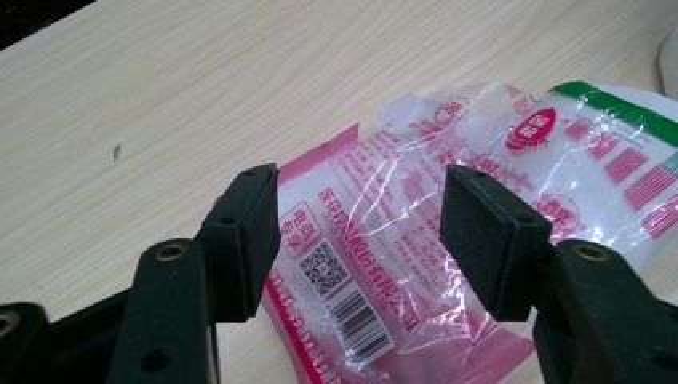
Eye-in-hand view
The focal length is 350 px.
If the picture were mirrored top-to-bottom, would the barcode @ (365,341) then sit nearer the bottom edge than the green strip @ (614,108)? Format: JSON

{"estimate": "no"}

If a wiper moved leftward across the whole photo, which would it pass later, the barcode or the green strip? Format: JSON

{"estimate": "the barcode"}

If this photo were printed on thin paper and viewed through the back against a light, would the green strip appear to the left or right of the barcode? Format: JSON

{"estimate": "left"}

